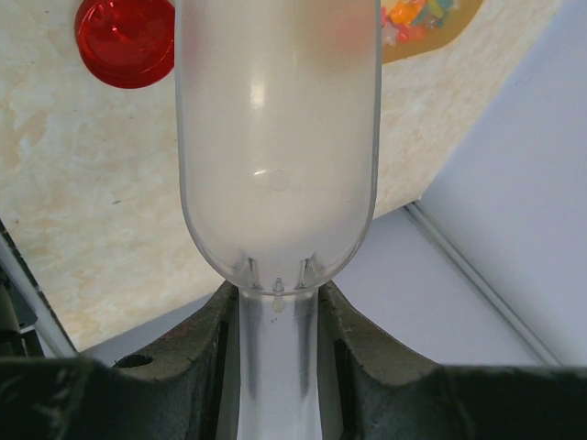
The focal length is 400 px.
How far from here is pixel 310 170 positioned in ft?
0.36

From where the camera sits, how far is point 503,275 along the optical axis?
2.616ft

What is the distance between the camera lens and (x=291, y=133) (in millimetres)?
106

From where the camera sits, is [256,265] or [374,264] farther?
[374,264]

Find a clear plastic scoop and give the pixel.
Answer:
(277, 137)

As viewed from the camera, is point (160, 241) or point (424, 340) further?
point (424, 340)

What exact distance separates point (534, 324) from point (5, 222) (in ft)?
2.85

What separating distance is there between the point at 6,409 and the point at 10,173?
307mm

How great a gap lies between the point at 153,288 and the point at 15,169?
27.2 cm

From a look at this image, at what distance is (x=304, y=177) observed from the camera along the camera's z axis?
111 mm

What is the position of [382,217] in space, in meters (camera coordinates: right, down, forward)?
(0.198, -0.005, 0.891)

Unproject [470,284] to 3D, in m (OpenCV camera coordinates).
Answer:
(0.372, 0.136, 0.833)

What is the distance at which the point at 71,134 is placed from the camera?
0.28 metres

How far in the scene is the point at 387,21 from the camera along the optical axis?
14.17 inches

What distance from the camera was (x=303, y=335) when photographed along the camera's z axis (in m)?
0.12

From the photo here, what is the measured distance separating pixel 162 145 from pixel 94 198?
7.5 cm

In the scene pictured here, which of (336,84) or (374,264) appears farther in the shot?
(374,264)

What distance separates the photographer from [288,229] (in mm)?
113
